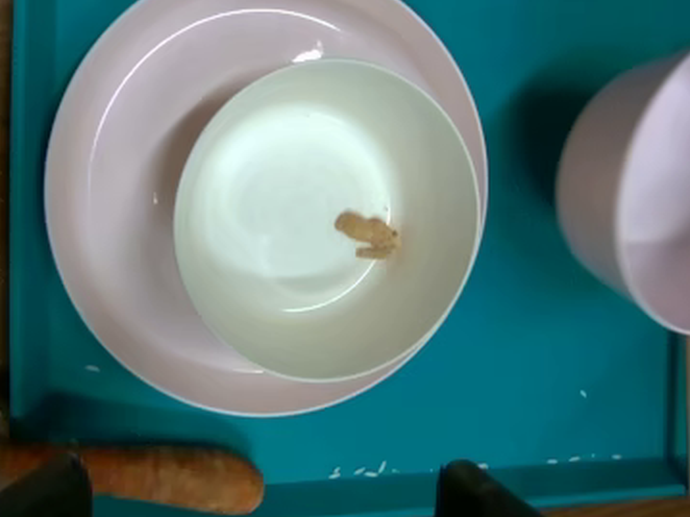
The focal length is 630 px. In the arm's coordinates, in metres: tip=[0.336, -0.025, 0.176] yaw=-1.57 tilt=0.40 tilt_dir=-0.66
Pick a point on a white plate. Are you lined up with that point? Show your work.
White plate: pixel (252, 14)
Where the gripper would land: (160, 285)
Gap right in the picture ≈ 0.037 m
Gap up in the picture ≈ 0.108 m
Picture right, in the arm's axes = (cos(yaw), sin(yaw)) = (cos(-1.57), sin(-1.57)) = (0.001, -1.000)
Picture up, in the arm's axes = (-sin(yaw), cos(yaw)) = (1.000, 0.001)
Move = gap right * picture right + gap up * picture up = 0.037 * (0.001, -1.000) + 0.108 * (1.000, 0.001) = (0.108, -0.037) m
Goal = tip + move = (0.336, -0.025) + (0.108, -0.037) = (0.444, -0.062) m
Length of the move = sqrt(0.108^2 + (-0.037)^2) = 0.114 m
Lined up (within 0.02 m)? 0.114 >= 0.02, so no
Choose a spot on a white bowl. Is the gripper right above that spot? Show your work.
White bowl: pixel (329, 143)
Where the gripper would land: (160, 285)
Gap right in the picture ≈ 0.073 m
Gap up in the picture ≈ 0.059 m
Picture right, in the arm's axes = (cos(yaw), sin(yaw)) = (cos(-1.57), sin(-1.57)) = (0.001, -1.000)
Picture up, in the arm's axes = (-sin(yaw), cos(yaw)) = (1.000, 0.001)
Move = gap right * picture right + gap up * picture up = 0.073 * (0.001, -1.000) + 0.059 * (1.000, 0.001) = (0.059, -0.073) m
Goal = tip + move = (0.336, -0.025) + (0.059, -0.073) = (0.395, -0.098) m
Length of the move = sqrt(0.059^2 + (-0.073)^2) = 0.094 m
Lined up (within 0.02 m)? 0.094 >= 0.02, so no
